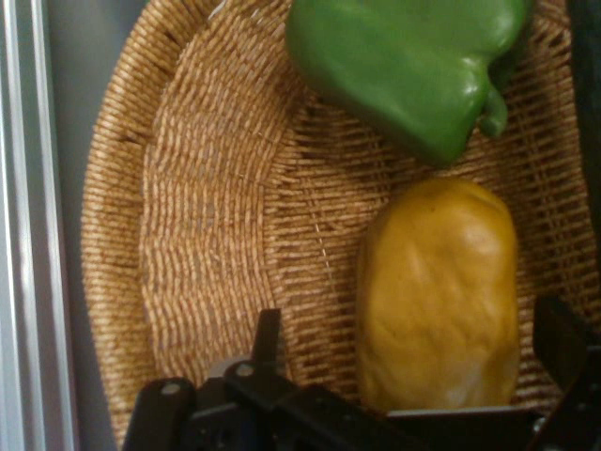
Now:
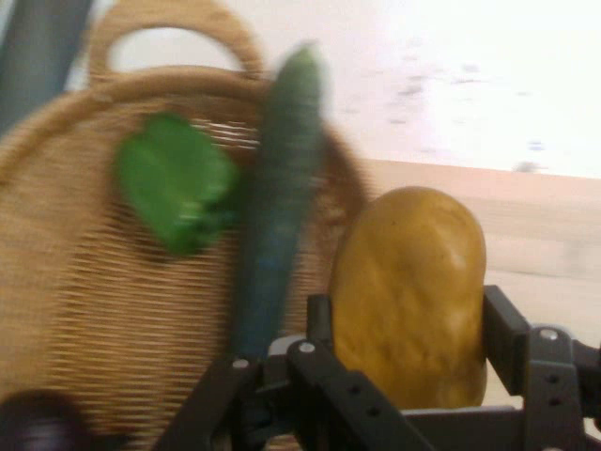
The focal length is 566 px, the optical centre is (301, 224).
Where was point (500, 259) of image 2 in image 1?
out of view
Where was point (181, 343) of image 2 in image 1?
hidden
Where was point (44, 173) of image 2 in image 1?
[190, 107]
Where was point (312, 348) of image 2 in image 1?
on the gripper
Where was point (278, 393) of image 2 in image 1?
moved
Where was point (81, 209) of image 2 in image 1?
[255, 147]
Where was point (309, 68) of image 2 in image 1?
out of view
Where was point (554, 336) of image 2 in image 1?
out of view
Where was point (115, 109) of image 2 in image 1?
out of view
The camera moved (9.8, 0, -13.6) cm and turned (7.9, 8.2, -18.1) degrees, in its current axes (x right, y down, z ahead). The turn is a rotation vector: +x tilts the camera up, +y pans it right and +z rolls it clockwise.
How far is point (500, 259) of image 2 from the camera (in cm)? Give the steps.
Same point in image 1: out of view, so can't triangulate
Depth by eye ≈ 37.3 cm
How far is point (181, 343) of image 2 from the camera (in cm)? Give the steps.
Same point in image 1: hidden, so can't triangulate
Depth by eye ≈ 36.3 cm
